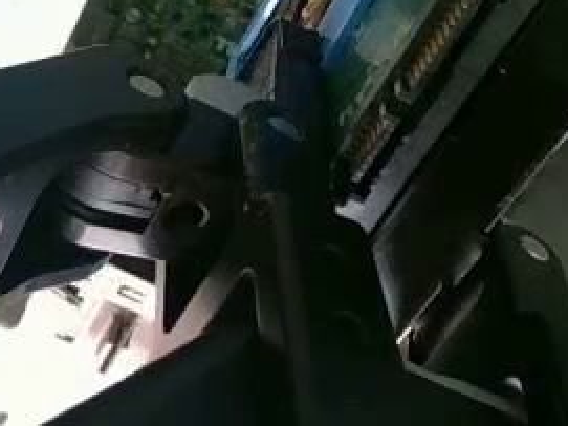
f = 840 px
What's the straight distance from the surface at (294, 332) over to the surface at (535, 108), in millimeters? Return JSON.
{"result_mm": 57}

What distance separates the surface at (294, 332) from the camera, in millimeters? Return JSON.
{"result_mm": 79}

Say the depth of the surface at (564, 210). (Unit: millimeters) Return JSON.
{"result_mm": 423}

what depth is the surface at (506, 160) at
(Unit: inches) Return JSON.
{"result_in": 4.8}

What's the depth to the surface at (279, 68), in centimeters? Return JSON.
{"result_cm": 14.0}

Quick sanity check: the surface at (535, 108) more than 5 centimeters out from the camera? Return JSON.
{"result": true}

